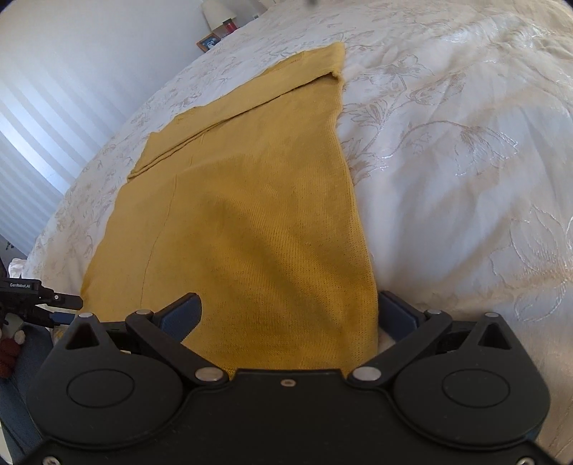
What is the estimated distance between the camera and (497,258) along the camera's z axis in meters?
0.10

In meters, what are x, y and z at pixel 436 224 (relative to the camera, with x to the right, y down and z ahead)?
(0.074, -0.006, 0.121)

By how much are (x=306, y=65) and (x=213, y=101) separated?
202 mm

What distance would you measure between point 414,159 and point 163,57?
1855 mm

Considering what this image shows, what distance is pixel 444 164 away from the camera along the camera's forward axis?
13.5cm

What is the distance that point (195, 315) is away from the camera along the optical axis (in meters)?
0.12

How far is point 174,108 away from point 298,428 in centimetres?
70.1

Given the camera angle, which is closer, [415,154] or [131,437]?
[131,437]

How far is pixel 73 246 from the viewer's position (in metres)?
0.42

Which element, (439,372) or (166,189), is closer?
(439,372)

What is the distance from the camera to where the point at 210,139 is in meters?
0.30

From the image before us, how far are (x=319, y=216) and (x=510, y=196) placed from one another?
0.364 ft

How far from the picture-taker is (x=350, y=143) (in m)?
0.19

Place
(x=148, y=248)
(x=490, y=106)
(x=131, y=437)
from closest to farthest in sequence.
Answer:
(x=131, y=437) < (x=490, y=106) < (x=148, y=248)

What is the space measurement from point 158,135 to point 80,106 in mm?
1235

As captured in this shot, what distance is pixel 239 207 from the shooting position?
19.0cm

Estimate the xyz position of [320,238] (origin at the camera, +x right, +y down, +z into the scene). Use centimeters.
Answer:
(1.7, 0.1, 14.8)

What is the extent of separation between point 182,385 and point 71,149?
5.647 ft

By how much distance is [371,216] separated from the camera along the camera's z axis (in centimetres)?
14.7

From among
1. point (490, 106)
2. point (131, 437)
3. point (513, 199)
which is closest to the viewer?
point (131, 437)

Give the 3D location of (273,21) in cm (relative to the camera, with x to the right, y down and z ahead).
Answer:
(-6.7, -85.3, 80.4)

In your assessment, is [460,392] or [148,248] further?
[148,248]

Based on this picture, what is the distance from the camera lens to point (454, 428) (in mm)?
34
